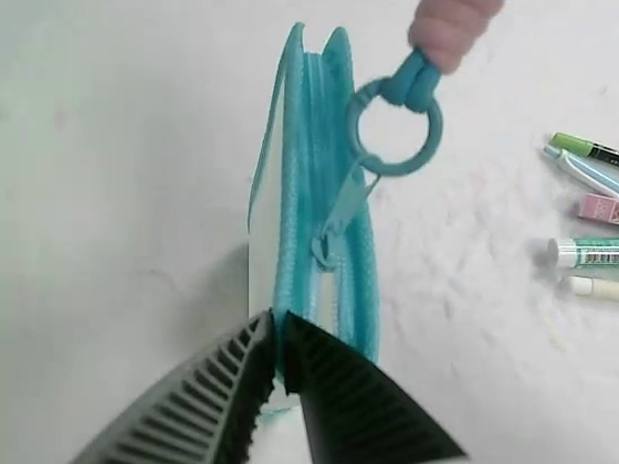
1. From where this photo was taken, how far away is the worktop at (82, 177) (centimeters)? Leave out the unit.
38
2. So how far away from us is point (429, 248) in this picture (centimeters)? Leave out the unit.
34
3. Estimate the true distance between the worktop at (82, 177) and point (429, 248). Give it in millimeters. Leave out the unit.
260
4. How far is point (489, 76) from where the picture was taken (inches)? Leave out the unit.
15
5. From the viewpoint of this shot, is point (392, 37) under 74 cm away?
yes
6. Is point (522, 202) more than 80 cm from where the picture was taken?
no
